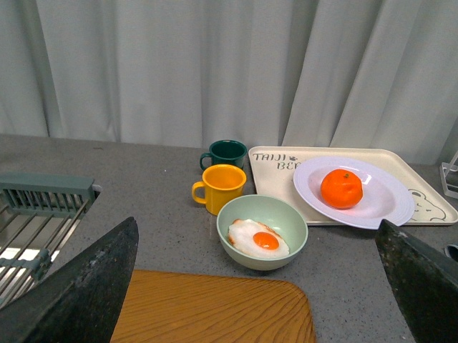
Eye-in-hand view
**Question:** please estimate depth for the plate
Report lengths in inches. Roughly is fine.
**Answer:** 22

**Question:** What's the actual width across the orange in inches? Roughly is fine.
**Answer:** 3

